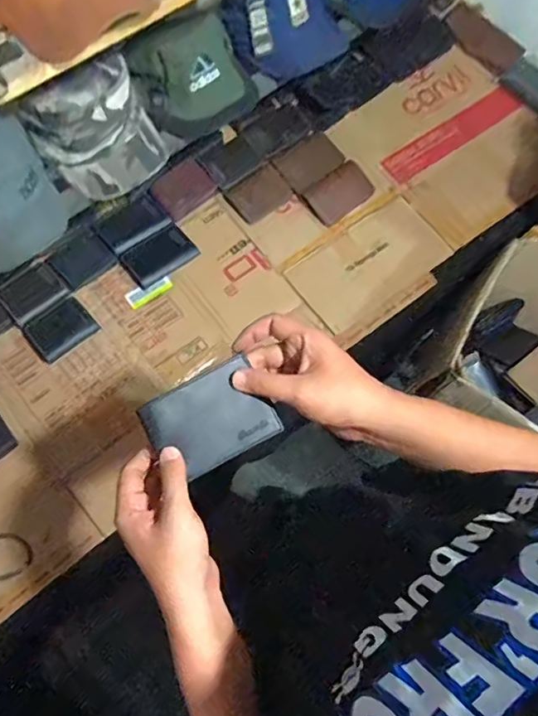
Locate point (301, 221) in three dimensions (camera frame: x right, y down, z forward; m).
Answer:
(0.058, -0.267, 1.056)

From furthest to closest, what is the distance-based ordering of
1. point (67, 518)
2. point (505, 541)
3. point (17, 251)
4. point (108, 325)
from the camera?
point (108, 325)
point (67, 518)
point (17, 251)
point (505, 541)

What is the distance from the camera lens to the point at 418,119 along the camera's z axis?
1216 mm

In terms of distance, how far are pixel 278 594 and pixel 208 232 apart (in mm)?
777

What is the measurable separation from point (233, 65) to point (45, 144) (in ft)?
1.100

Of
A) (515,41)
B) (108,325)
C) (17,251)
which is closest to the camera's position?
(17,251)

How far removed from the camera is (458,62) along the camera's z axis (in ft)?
4.230

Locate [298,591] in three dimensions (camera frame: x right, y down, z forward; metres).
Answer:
(0.024, 0.192, 0.393)

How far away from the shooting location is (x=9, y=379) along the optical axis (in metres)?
0.864

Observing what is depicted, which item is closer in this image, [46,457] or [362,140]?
[46,457]

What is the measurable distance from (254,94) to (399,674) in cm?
87.4

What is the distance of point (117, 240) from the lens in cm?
98.2

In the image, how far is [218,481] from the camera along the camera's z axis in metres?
0.439

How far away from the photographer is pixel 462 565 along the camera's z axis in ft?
0.935

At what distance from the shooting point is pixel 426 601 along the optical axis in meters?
0.279

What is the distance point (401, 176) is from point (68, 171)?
2.330 feet

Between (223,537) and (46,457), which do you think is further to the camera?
(46,457)

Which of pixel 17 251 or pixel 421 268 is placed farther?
pixel 421 268

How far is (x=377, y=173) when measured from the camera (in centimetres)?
113.2

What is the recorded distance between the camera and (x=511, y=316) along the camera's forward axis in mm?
1079

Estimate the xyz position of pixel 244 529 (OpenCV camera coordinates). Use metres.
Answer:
(-0.022, 0.152, 0.422)

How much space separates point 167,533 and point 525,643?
258 millimetres

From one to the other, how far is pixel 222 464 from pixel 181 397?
0.236 ft
